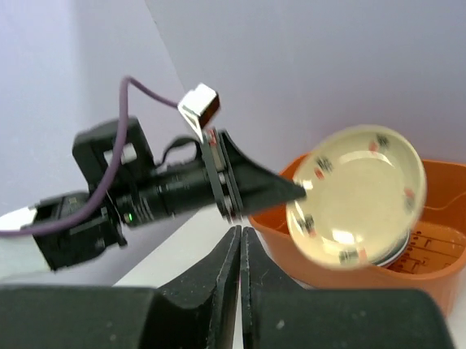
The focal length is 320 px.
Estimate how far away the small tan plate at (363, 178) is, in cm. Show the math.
Real size: about 14.7 cm
Edge pixels: (302, 252), (408, 142)
Apparent size = sqrt((408 - 302)^2 + (252 - 142)^2) = 153 px
Depth = focal length * real size / apparent size = 320 * 14.7 / 153 = 30.7 cm
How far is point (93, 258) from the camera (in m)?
0.343
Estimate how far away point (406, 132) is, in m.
0.579
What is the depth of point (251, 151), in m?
0.900
